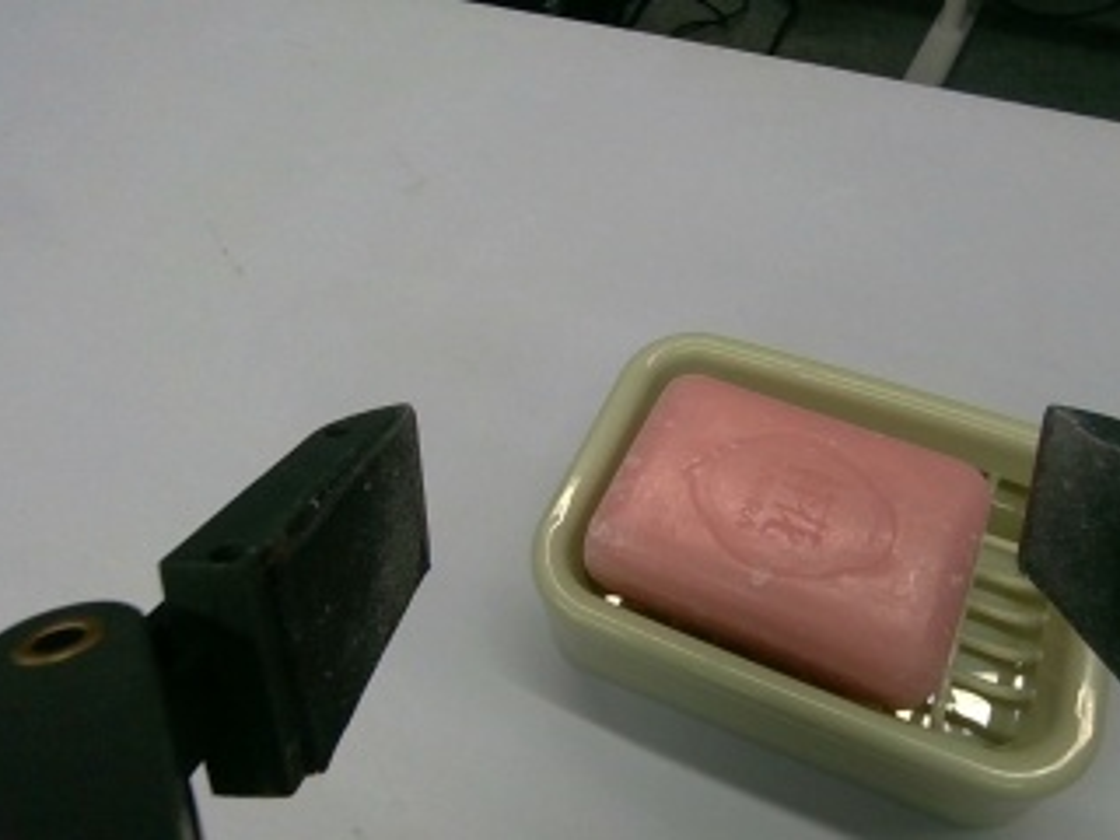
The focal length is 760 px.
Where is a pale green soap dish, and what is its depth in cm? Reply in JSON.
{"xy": [974, 754], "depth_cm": 14.3}
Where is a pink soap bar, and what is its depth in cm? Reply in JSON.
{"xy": [789, 526], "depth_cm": 15.7}
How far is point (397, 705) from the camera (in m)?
0.186
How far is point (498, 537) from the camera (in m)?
0.209
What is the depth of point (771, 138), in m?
0.294
